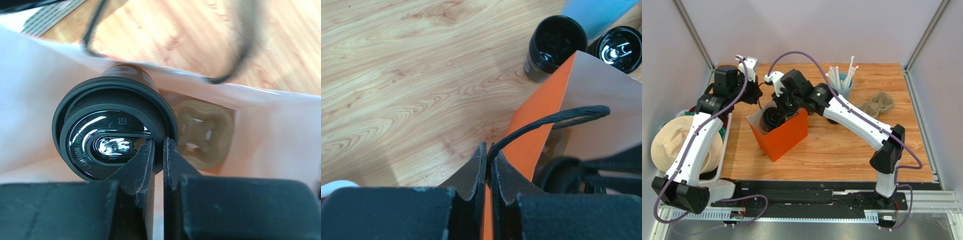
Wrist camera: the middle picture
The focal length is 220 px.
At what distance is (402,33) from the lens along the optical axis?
0.457 metres

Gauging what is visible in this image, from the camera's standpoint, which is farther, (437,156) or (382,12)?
(382,12)

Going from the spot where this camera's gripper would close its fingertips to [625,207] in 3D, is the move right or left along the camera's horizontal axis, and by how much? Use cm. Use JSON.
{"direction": "right", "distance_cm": 1.6}

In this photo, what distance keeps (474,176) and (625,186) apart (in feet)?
0.374

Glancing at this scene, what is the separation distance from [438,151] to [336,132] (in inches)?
7.73

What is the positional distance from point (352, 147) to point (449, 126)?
0.186 m

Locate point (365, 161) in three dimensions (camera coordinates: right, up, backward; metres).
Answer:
(-0.220, -0.079, -0.416)

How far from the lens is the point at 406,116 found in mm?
433

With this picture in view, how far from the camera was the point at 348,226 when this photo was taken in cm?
3.0

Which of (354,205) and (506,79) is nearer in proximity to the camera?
(354,205)

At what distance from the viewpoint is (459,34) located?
46.4 centimetres

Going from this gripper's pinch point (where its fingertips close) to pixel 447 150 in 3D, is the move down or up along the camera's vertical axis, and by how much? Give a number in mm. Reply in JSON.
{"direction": "down", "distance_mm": 39}

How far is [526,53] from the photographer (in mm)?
466

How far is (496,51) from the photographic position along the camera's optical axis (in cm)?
46.3

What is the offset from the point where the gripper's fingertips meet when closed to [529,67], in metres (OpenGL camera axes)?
(0.085, 0.118, -0.257)

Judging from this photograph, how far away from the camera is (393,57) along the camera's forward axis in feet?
1.473

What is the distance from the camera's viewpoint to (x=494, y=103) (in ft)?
1.463

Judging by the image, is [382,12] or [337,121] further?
[382,12]

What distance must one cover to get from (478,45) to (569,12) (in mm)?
206

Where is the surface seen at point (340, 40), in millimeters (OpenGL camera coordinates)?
(-286, 162, -448)

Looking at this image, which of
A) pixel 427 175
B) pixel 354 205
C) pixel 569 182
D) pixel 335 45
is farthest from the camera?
pixel 335 45

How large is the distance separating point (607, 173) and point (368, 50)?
1.545 ft

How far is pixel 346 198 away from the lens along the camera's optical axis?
3.3 centimetres

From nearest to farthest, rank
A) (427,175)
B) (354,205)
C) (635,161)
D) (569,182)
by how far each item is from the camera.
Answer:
(354,205) → (635,161) → (569,182) → (427,175)

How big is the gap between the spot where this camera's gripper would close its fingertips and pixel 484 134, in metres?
0.287

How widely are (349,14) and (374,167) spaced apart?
32.1 cm

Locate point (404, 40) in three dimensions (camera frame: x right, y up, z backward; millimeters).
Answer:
(-159, 166, -455)
